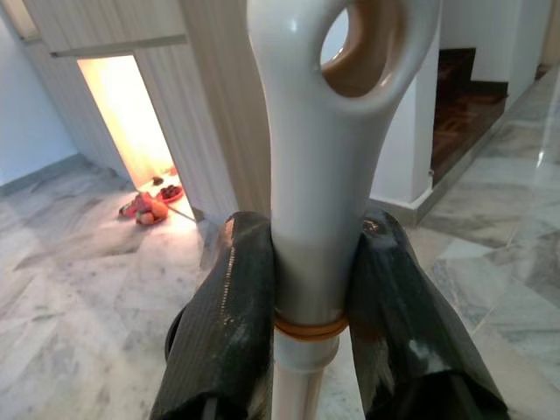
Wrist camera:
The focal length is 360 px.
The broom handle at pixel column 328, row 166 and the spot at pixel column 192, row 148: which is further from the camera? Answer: The spot at pixel column 192, row 148.
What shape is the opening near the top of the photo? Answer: A rounded oval
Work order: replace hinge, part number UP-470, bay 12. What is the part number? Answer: The part number is UP-470.
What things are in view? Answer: Gripper fingers, pale handle, wood-look cabinet, lit niche, reddish items, stairs, marble-look floor
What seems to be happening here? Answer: A gripper is holding something upright by its top end in a room.
